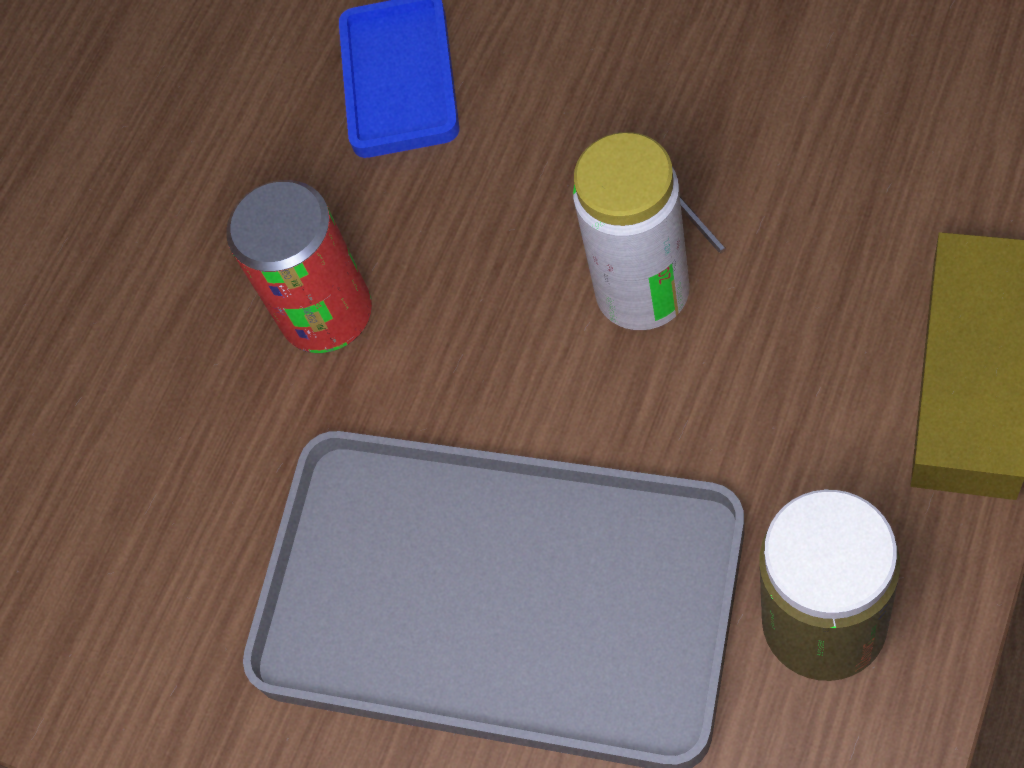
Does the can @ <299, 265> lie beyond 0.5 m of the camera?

Yes.

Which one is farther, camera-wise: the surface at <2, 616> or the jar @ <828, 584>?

The surface at <2, 616> is more distant.

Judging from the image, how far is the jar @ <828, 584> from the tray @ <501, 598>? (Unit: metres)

About 0.236 m, straight-line.

